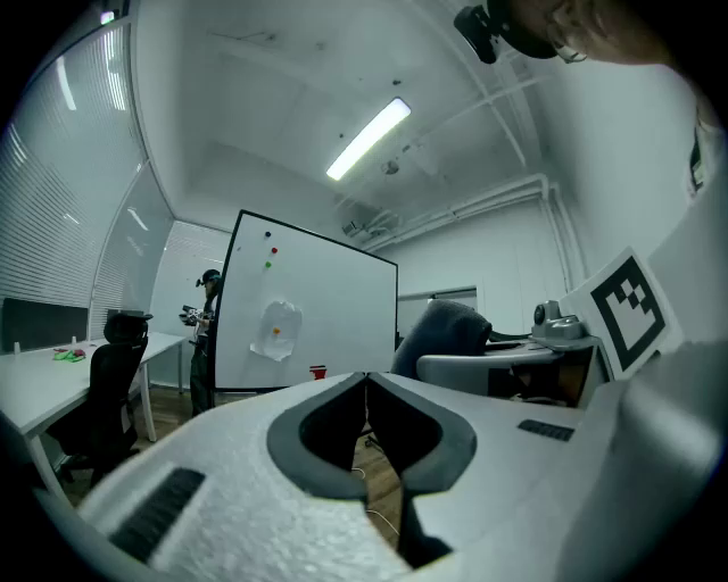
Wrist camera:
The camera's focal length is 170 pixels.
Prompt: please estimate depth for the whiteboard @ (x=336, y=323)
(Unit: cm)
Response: Looks like 102.7 centimeters.

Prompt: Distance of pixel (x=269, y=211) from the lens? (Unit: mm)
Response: Around 2506 millimeters.

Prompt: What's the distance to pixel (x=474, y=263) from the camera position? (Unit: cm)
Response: I'd say 217.1 centimeters.

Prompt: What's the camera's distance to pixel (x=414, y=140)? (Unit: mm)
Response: Roughly 1483 millimeters from the viewpoint.

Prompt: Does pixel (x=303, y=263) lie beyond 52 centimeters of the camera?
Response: Yes

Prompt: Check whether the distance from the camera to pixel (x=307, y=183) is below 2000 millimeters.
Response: No

